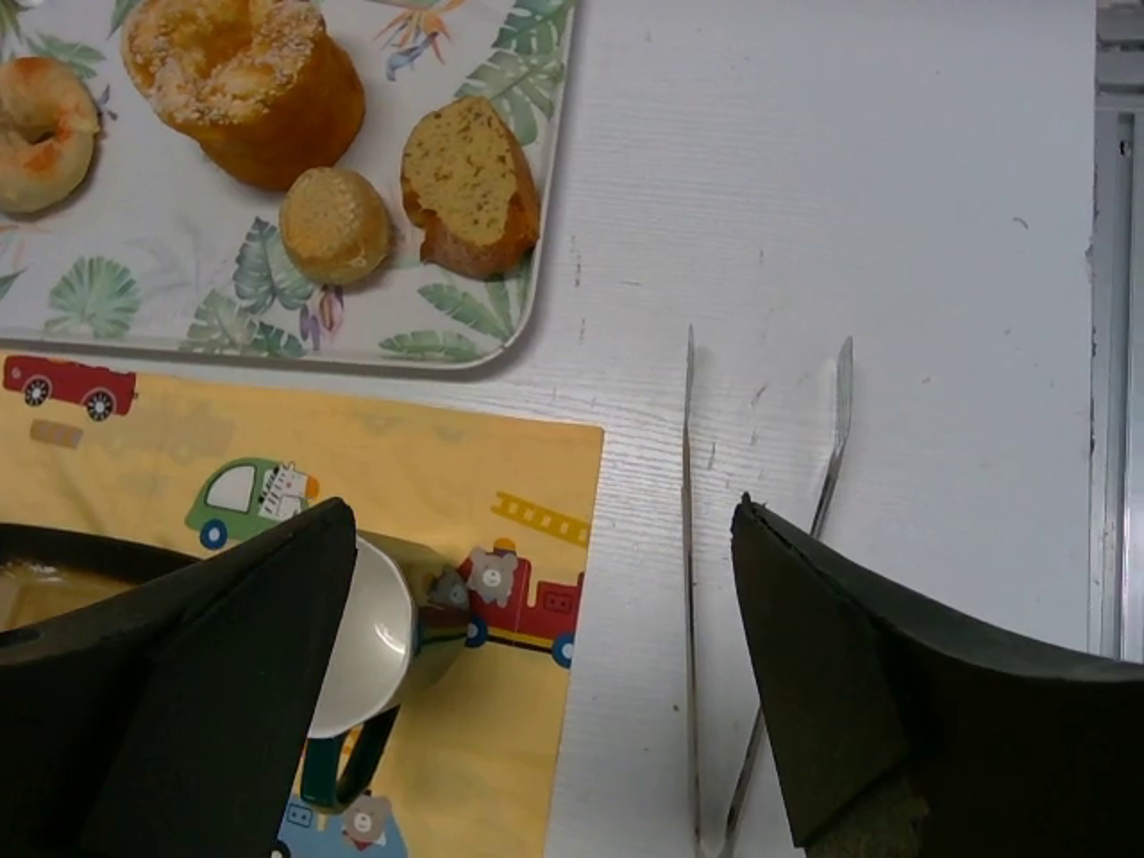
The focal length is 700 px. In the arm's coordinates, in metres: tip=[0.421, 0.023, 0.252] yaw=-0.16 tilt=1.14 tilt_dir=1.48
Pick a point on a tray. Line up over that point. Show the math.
Tray: at (161, 258)
Spot straight below the gripper: (633, 574)
Offset right in the image ≈ -0.304 m
Offset up in the image ≈ 0.204 m
Image right, in the arm's axes = (cos(yaw), sin(yaw)) = (cos(-0.16), sin(-0.16)) = (0.987, -0.159)
Image up, in the arm's axes = (-sin(yaw), cos(yaw)) = (0.159, 0.987)
Move = offset right × image right + offset up × image up = -0.304 × (0.987, -0.159) + 0.204 × (0.159, 0.987) = (-0.268, 0.250) m
Goal = tip + move = (0.421, 0.023) + (-0.268, 0.250) = (0.153, 0.273) m
Length of the move = √((-0.268)² + 0.250²) = 0.367 m
Lined up already (within 0.02 m)? 0.367 ≥ 0.02, so no
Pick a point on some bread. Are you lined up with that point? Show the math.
Bread: at (467, 177)
Spot straight below the gripper: (633, 574)
Offset right in the image ≈ -0.087 m
Offset up in the image ≈ 0.222 m
Image right, in the arm's axes = (cos(yaw), sin(yaw)) = (cos(-0.16), sin(-0.16)) = (0.987, -0.159)
Image up, in the arm's axes = (-sin(yaw), cos(yaw)) = (0.159, 0.987)
Move = offset right × image right + offset up × image up = -0.087 × (0.987, -0.159) + 0.222 × (0.159, 0.987) = (-0.051, 0.233) m
Goal = tip + move = (0.421, 0.023) + (-0.051, 0.233) = (0.370, 0.256) m
Length of the move = √((-0.051)² + 0.233²) = 0.239 m
Lined up (within 0.02 m)? 0.239 ≥ 0.02, so no
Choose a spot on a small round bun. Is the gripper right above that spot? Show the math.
Small round bun: at (331, 215)
Spot straight below the gripper: (633, 574)
Offset right in the image ≈ -0.164 m
Offset up in the image ≈ 0.198 m
Image right, in the arm's axes = (cos(yaw), sin(yaw)) = (cos(-0.16), sin(-0.16)) = (0.987, -0.159)
Image up, in the arm's axes = (-sin(yaw), cos(yaw)) = (0.159, 0.987)
Move = offset right × image right + offset up × image up = -0.164 × (0.987, -0.159) + 0.198 × (0.159, 0.987) = (-0.130, 0.222) m
Goal = tip + move = (0.421, 0.023) + (-0.130, 0.222) = (0.291, 0.245) m
Length of the move = √((-0.130)² + 0.222²) = 0.257 m
Lined up (within 0.02 m)? 0.257 ≥ 0.02, so no
